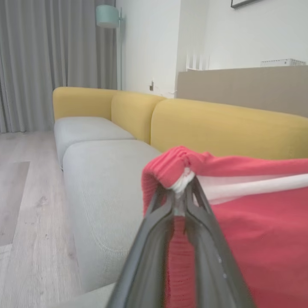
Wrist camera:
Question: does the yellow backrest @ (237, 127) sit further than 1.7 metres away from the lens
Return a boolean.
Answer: false

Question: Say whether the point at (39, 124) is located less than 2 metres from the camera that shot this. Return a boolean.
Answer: false

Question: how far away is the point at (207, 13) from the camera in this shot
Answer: Its depth is about 1.80 metres.

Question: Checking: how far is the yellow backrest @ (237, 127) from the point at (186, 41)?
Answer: I get 1.27 metres.

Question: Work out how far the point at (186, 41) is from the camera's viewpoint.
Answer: It's about 1.79 metres away.

